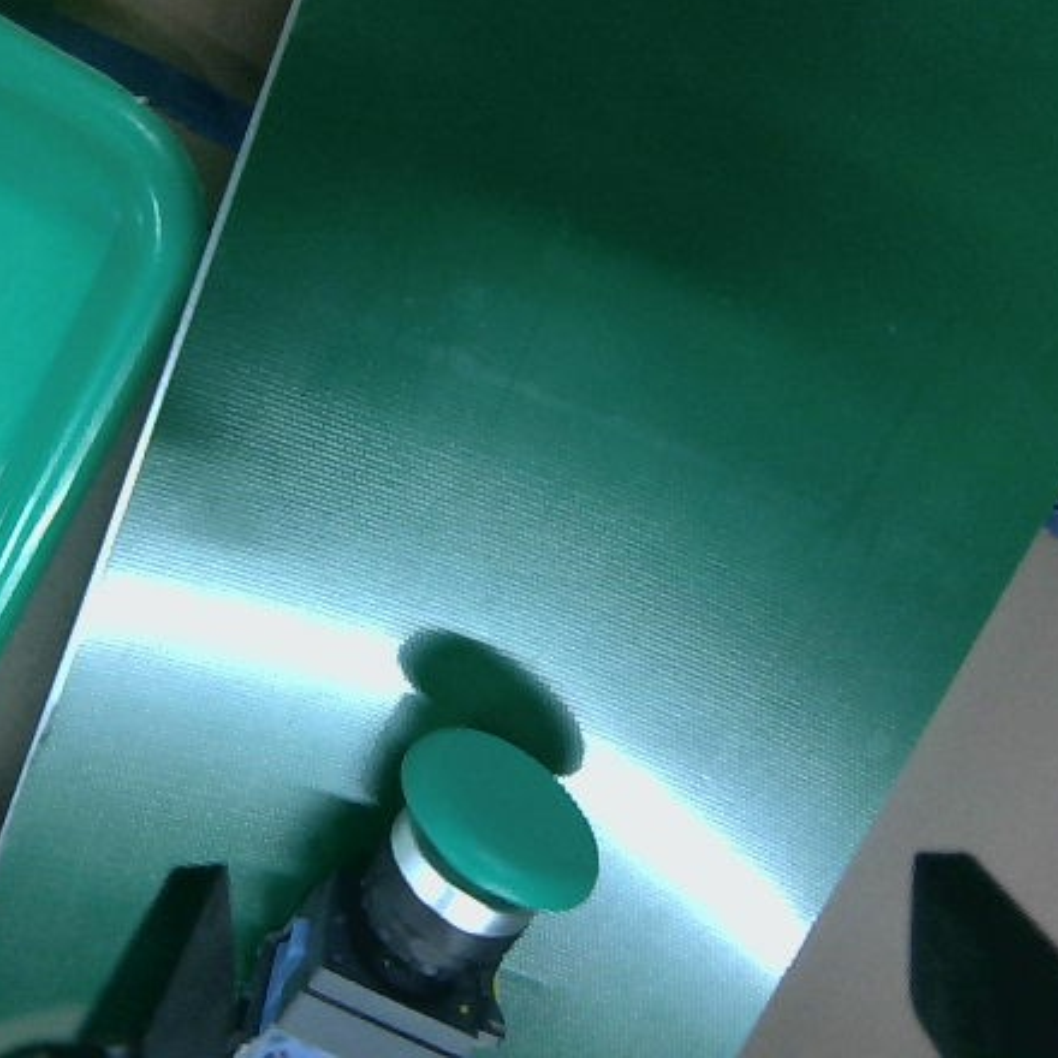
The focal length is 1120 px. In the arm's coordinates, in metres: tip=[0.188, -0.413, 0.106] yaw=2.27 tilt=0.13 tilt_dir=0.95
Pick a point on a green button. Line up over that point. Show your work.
Green button: at (489, 806)
Where the gripper would land: (539, 749)
Error right in the image ≈ -0.010 m
Error up in the image ≈ -0.004 m
Image right, in the arm's axes = (cos(yaw), sin(yaw)) = (cos(2.27), sin(2.27)) = (-0.644, 0.765)
Image up, in the arm's axes = (-sin(yaw), cos(yaw)) = (-0.765, -0.644)
Move = error right × image right + error up × image up = -0.010 × (-0.644, 0.765) + (-0.004) × (-0.765, -0.644) = (0.010, -0.005) m
Goal = tip + move = (0.188, -0.413) + (0.010, -0.005) = (0.198, -0.418) m
Distance to move = √(0.010² + (-0.005)²) = 0.011 m
Lined up already (within 0.02 m)? 0.011 < 0.02, so yes
